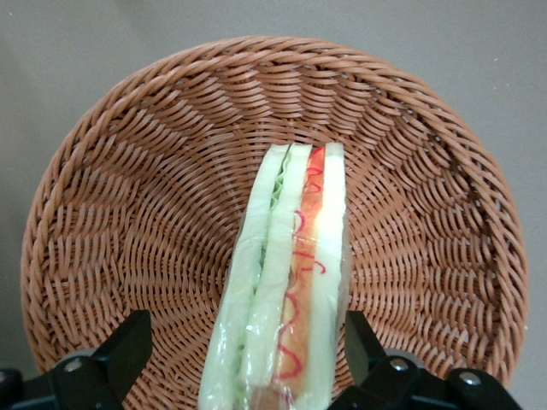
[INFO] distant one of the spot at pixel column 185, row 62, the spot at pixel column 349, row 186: The spot at pixel column 349, row 186.
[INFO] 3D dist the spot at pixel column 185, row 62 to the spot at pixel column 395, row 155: 5 inches.
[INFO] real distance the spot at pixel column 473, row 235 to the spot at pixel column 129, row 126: 8 inches.
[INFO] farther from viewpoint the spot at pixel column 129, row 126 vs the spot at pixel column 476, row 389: The spot at pixel column 129, row 126.
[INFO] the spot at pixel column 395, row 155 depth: 8 inches.
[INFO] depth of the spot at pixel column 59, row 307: 8 inches.
